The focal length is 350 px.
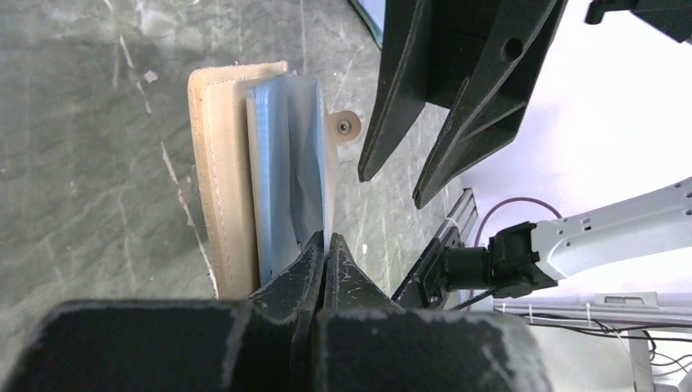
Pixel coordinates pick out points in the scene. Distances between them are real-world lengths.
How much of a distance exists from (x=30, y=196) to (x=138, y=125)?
2.36 inches

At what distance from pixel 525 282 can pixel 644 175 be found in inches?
14.55

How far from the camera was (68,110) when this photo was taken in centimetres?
16.0

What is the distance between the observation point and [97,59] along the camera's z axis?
17.3 centimetres

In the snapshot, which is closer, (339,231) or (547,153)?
(339,231)

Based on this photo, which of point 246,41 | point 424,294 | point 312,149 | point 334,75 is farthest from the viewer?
point 424,294

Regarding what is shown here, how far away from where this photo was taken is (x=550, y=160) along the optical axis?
679 millimetres

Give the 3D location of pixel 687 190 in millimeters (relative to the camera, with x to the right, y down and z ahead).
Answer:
(338, -7, 344)

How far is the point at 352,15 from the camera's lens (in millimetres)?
414

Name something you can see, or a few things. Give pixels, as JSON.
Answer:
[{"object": "clear sleeve", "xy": [308, 163]}]

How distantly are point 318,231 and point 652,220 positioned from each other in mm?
391

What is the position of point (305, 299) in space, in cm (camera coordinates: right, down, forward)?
(-0.9, 2.3, 8.0)

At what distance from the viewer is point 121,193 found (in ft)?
0.575

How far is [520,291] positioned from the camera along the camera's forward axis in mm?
456

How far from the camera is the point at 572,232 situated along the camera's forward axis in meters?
0.416

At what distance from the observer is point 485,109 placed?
0.599ft

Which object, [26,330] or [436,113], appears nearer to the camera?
[26,330]

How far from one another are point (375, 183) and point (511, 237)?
21.4cm
